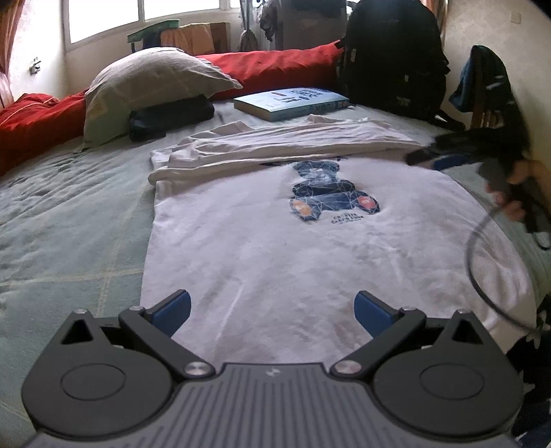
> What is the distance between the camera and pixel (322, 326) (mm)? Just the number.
167
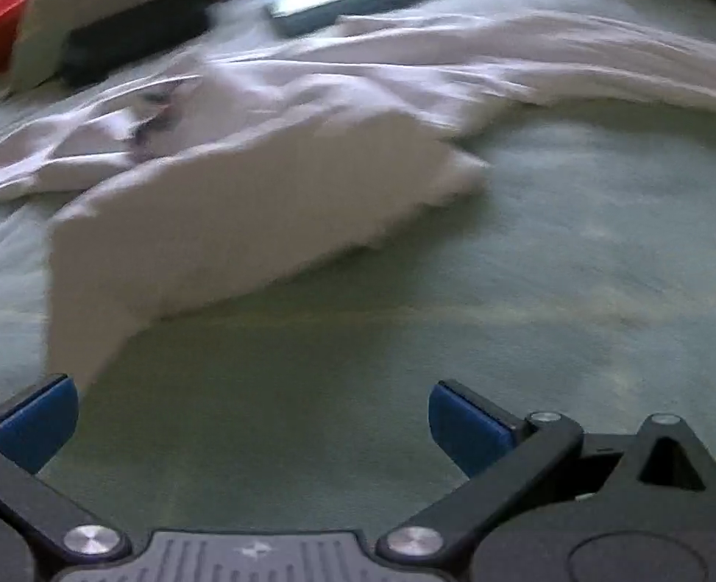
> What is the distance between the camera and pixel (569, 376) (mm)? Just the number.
191
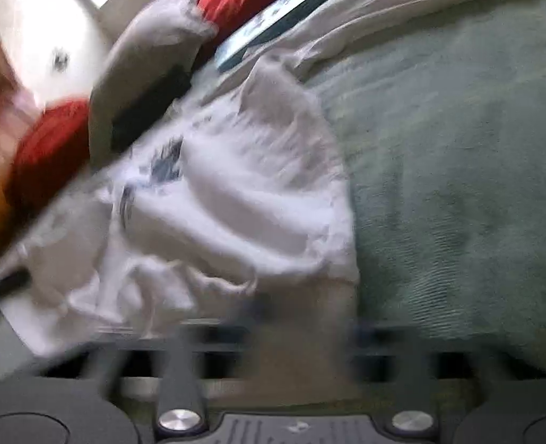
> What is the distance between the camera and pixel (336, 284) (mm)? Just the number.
147
